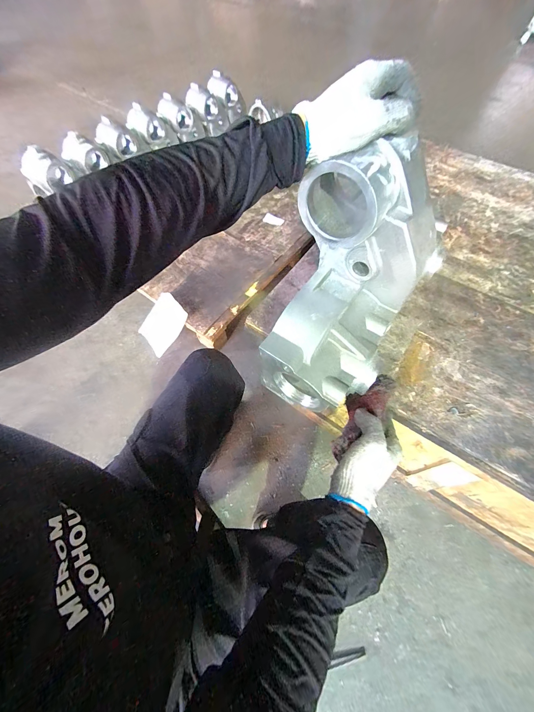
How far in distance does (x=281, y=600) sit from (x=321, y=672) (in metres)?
0.064

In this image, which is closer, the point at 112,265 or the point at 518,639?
the point at 112,265

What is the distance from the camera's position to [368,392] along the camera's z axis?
0.411 metres

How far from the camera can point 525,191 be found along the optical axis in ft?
2.680

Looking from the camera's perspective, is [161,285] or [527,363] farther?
[161,285]

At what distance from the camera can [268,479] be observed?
3.097 feet

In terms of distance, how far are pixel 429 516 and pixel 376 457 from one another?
2.611 feet

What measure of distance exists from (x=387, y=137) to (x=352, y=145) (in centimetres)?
4.3

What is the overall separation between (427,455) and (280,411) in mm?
491

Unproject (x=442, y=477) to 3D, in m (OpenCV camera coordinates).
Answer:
(0.477, 0.329, 0.754)

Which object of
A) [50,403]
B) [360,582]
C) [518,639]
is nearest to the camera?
[360,582]

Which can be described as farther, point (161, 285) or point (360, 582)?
point (161, 285)

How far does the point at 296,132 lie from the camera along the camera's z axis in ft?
0.902

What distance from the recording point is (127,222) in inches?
9.52

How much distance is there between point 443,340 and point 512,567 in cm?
83.9

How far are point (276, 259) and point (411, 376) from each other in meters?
0.909

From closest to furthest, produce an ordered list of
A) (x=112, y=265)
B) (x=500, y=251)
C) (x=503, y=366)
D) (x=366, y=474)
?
(x=112, y=265), (x=366, y=474), (x=503, y=366), (x=500, y=251)

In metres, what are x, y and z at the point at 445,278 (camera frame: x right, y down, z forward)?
(0.411, -0.179, 0.642)

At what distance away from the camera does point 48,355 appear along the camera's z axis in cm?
120.4

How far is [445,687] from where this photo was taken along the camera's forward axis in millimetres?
732

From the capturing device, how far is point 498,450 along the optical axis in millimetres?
452

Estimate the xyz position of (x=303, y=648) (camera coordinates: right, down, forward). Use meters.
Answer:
(0.035, 0.284, 0.271)

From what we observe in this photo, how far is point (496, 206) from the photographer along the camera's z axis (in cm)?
78.1
